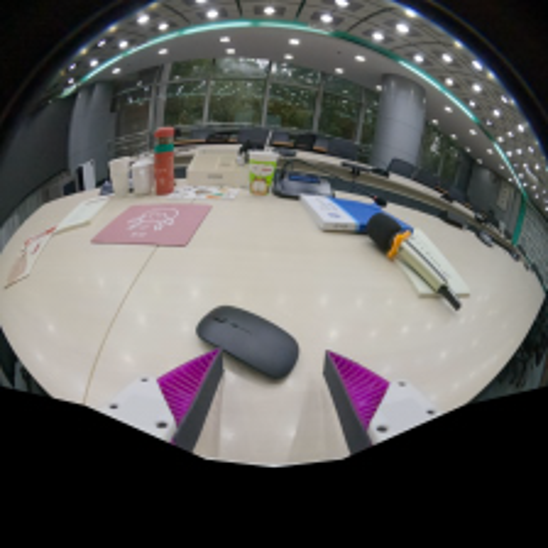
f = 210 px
More than 400 cm between the camera and the point at (292, 152)? (Y/N)
Answer:
N
What distance is the point at (228, 407) from the camera at, in cm? Round it. Number only.
Answer:
16
Find the distance between the point at (424, 236) and the camera. In cm, please. Round it. Number only.
Answer:
53
Depth reading at the point at (152, 118), in cm? Round it. Number only.
Answer:
332
For this image, determine the depth of the point at (130, 267). In cm, please. Round it. Number only.
Answer:
29
